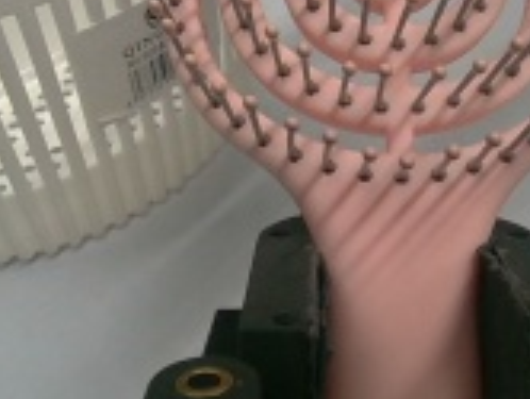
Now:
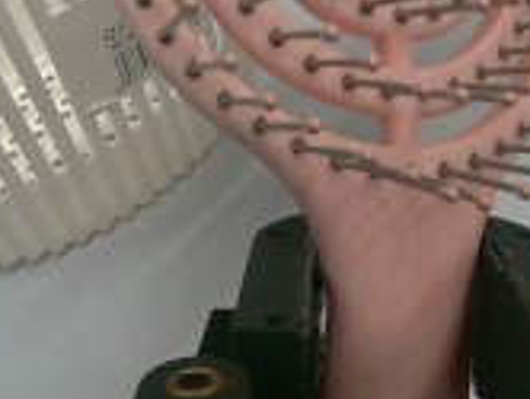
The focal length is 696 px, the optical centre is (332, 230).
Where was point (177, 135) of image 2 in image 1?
[176, 150]
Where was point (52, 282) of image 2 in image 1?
[43, 281]
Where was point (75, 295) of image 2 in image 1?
[65, 295]
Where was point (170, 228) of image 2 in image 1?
[161, 237]
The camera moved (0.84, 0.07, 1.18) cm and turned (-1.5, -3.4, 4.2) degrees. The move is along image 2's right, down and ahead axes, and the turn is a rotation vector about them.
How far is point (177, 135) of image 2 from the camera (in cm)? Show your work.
Match in image 1: (176, 150)
Lens distortion: small
With the camera's turn undone = (176, 150) rotated by (1.5, 3.4, -4.2) degrees = (212, 143)
Disparity in x = 212 - 177 = 35 px
Pixels from centre = 212 - 332 = -120 px
Depth = (focal length * move right - pixels from centre * move ahead) / disparity = (696 * 0.84 - (-120) * 1.18) / 35 = (584.64 - (-141.6)) / 35 = 726.24 / 35 = 20.7 cm
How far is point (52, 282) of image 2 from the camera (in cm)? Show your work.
Match in image 1: (43, 281)
Lens distortion: small
With the camera's turn undone = (43, 281) rotated by (1.5, 3.4, -4.2) degrees = (94, 281)
Disparity in x = 94 - 52 = 42 px
Pixels from centre = 94 - 332 = -238 px
Depth = (focal length * move right - pixels from centre * move ahead) / disparity = (696 * 0.84 - (-238) * 1.18) / 42 = (584.64 - (-280.84)) / 42 = 865.48 / 42 = 20.6 cm
